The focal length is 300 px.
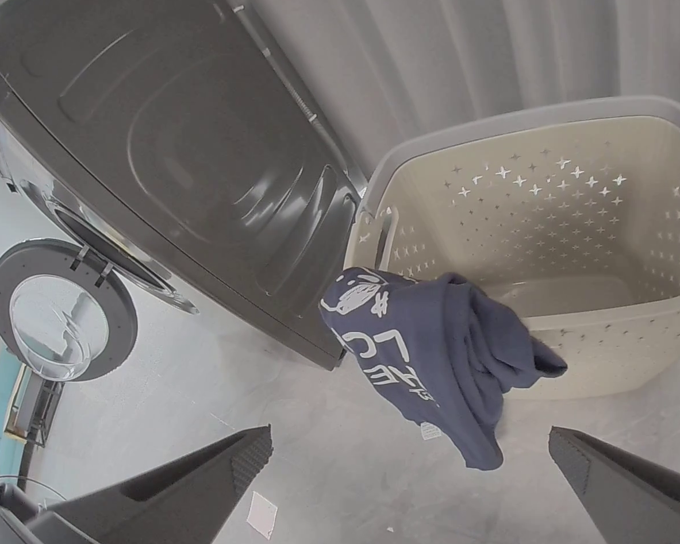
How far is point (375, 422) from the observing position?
532 millimetres

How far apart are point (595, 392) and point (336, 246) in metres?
0.544

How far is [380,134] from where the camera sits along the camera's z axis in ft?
2.399

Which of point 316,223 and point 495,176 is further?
point 316,223

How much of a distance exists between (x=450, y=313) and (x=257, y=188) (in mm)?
395

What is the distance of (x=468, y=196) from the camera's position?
1.289 ft

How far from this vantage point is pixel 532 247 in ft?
1.434

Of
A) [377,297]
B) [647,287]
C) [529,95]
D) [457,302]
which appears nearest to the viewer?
[457,302]

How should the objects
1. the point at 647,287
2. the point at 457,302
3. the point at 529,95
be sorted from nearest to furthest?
the point at 457,302 → the point at 647,287 → the point at 529,95

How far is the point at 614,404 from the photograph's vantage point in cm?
30.6

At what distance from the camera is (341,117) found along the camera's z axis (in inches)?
27.11

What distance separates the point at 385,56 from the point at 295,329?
57.2cm

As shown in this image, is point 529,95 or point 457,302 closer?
point 457,302

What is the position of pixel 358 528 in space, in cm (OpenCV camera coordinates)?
(1.2, 45.3, 42.6)

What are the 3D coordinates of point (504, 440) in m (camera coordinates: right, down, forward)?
(0.251, 0.272, 0.382)

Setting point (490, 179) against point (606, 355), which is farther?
point (490, 179)

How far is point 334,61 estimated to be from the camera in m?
0.599

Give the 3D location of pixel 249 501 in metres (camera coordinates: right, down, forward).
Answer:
(-0.231, 0.517, 0.576)

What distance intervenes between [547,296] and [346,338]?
0.444 metres

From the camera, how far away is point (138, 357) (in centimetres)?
133.5

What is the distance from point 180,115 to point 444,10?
52.2 cm

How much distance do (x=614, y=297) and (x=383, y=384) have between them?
0.457 meters

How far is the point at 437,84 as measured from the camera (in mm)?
558
